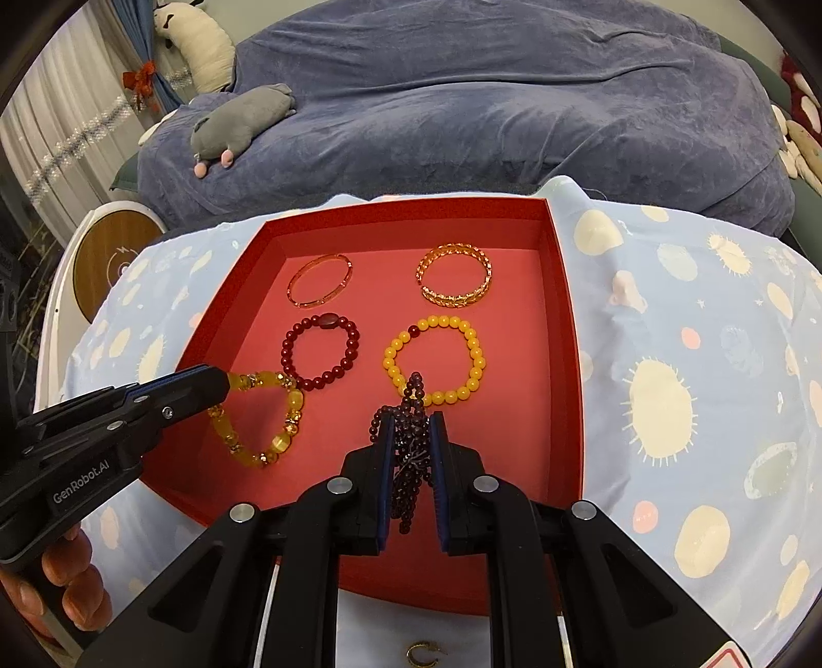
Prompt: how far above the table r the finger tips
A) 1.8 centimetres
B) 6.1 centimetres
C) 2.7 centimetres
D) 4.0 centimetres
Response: D) 4.0 centimetres

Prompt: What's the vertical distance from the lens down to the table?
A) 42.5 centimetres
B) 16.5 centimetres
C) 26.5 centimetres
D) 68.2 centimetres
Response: B) 16.5 centimetres

